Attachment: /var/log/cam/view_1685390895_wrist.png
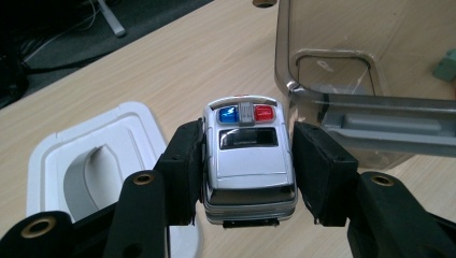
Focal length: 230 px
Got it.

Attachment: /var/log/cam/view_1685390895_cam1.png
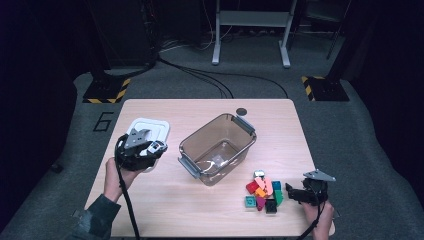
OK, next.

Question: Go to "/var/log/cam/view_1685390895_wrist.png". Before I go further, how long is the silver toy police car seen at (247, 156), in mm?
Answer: I'd guess 53 millimeters.

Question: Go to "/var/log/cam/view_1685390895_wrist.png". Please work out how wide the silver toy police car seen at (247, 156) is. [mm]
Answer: About 34 millimeters, judging by the image.

